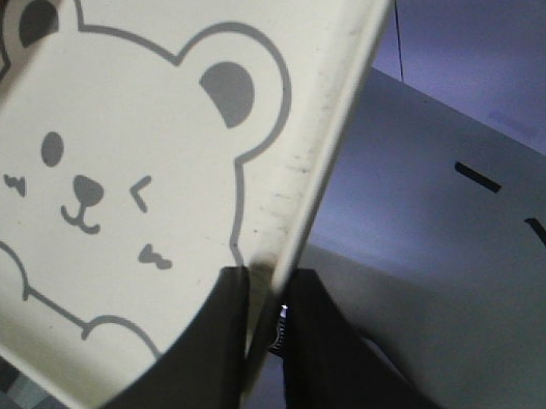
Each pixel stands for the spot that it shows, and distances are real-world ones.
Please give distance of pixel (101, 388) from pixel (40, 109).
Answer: about 8.0 centimetres
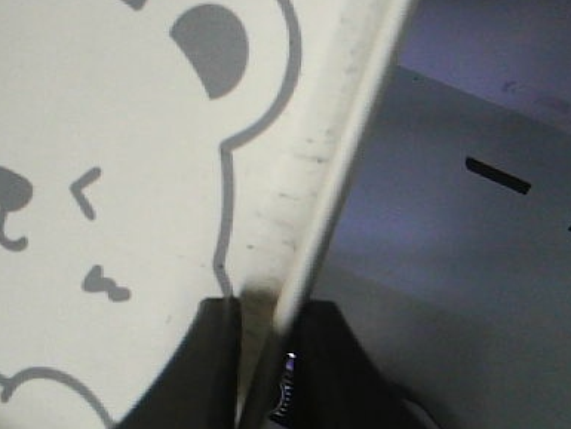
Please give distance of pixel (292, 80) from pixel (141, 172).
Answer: about 3.3 centimetres
